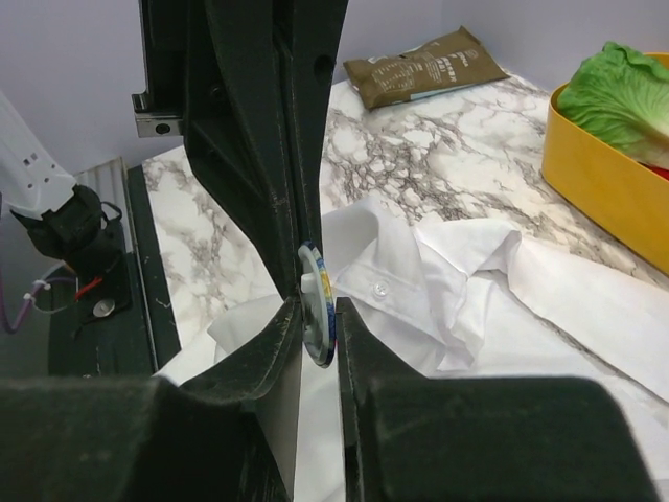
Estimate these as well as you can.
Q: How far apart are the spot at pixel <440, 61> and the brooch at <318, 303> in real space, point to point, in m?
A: 0.754
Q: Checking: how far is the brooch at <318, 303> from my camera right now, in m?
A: 0.135
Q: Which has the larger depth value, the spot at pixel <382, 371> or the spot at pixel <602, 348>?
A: spot at pixel <602, 348>
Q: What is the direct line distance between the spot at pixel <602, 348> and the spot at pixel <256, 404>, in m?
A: 0.451
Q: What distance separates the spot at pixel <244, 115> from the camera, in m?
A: 0.131
